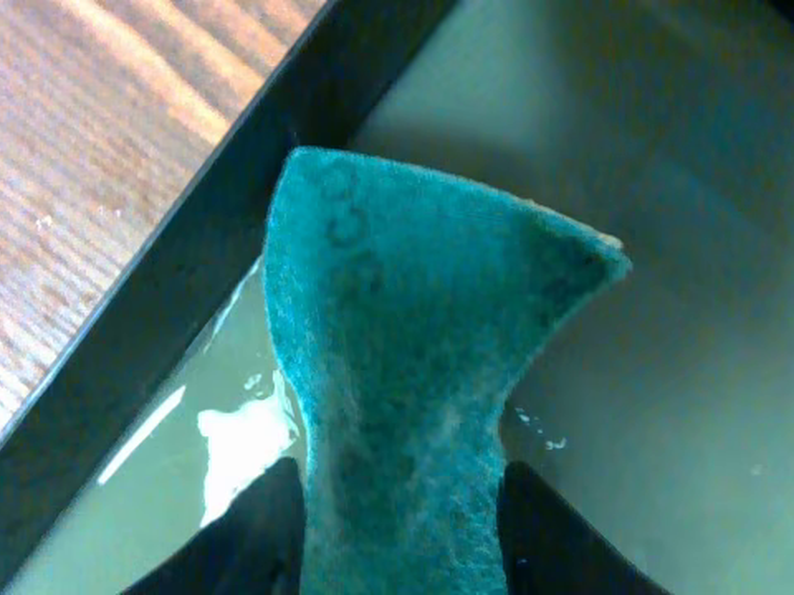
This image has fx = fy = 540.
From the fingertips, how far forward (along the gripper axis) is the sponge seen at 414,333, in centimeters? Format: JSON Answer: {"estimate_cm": 0.9}
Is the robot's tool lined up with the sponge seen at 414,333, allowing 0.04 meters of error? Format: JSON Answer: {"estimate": true}
